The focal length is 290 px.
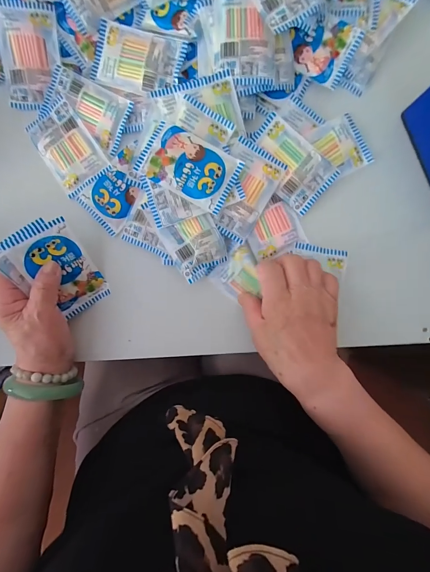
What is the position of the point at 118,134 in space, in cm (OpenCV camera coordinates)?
(-11.3, -17.8, 33.8)

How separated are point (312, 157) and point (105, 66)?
0.26 meters

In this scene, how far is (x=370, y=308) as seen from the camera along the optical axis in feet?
2.29

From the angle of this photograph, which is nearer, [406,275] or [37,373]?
[37,373]

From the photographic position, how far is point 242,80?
31.4 centimetres

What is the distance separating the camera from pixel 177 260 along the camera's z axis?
1.057 ft

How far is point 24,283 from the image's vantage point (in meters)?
0.29

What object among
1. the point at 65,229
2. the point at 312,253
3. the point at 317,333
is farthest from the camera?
the point at 312,253

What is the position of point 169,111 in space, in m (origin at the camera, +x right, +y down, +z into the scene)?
(-0.050, -0.193, 0.316)

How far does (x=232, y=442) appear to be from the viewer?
24.3 centimetres

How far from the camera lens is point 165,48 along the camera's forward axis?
318mm

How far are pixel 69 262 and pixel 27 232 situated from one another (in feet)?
0.15

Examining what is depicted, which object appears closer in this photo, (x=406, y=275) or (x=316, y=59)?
(x=316, y=59)

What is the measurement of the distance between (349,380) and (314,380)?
43mm

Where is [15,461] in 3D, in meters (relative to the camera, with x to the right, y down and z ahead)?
(-0.190, 0.167, 0.274)

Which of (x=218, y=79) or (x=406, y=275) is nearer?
(x=218, y=79)

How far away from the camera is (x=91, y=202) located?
33.9cm

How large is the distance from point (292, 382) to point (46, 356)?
9.64 inches

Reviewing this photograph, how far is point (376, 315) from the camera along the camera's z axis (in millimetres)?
685

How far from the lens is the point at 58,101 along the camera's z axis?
338mm

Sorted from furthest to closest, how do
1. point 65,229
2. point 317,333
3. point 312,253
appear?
1. point 312,253
2. point 65,229
3. point 317,333

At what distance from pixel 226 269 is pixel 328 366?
0.15 meters

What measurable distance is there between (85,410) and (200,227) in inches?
12.50
